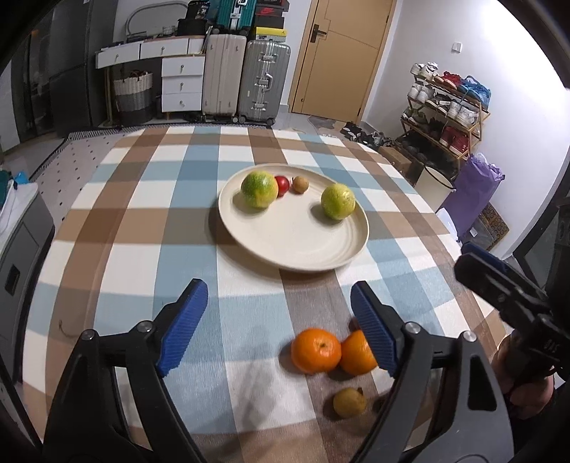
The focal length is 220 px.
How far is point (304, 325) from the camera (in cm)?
19.3
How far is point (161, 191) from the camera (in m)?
0.288
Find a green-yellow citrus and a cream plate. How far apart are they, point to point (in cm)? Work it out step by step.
Green-yellow citrus: pixel (259, 188), depth ≈ 26.4 cm
Cream plate: pixel (303, 251), depth ≈ 25.8 cm
Offset in the image plane ≈ 9.2 cm
Depth offset = 26.4 - 25.8 = 0.6 cm
Straight-line distance = √(offset in the image plane² + depth offset²) = √(9.2² + 0.6²) = 9.2 cm
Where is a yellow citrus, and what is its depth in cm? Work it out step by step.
Pixel: (337, 201)
Edge pixels: (325, 188), (349, 215)
Size in pixels = √((349 - 325)² + (215 - 188)²) = 36 px
Physical size ≈ 4.9 cm
Depth = focal length × physical size / size in pixels = 220 × 4.9 / 36 = 29.9 cm
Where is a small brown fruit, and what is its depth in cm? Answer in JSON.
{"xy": [349, 402], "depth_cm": 12.2}
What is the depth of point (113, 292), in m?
0.168
